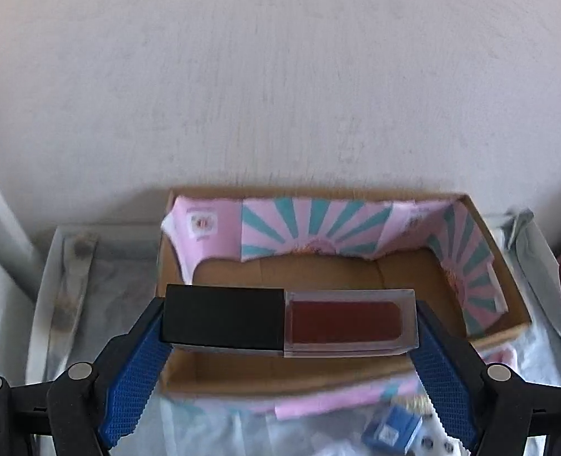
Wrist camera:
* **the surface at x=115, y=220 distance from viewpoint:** 35.6 cm
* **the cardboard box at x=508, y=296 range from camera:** 26.4 cm
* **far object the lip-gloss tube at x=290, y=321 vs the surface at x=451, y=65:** the surface at x=451, y=65
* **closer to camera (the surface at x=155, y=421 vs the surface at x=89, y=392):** the surface at x=89, y=392
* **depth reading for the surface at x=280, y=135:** 31.0 cm
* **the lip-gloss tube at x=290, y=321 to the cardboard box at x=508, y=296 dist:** 26.9 cm
